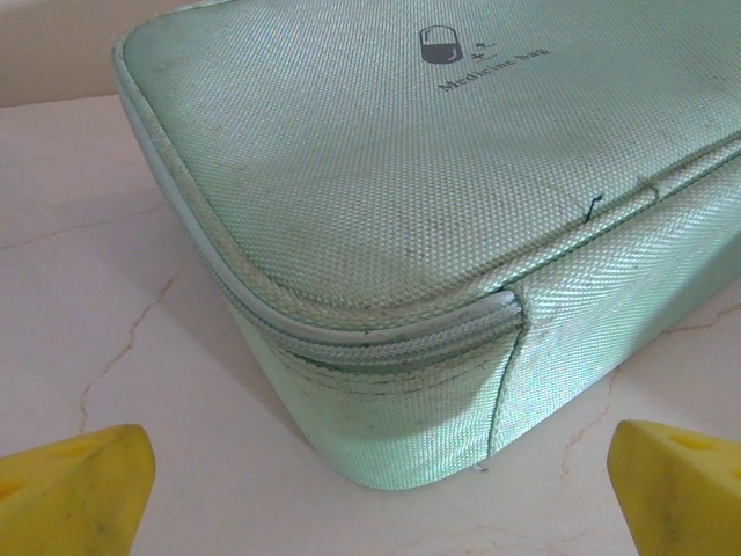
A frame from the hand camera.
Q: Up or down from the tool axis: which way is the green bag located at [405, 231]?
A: Up.
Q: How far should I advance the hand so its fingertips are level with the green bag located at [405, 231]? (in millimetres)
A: About 33mm.
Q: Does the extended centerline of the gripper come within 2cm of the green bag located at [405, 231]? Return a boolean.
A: False
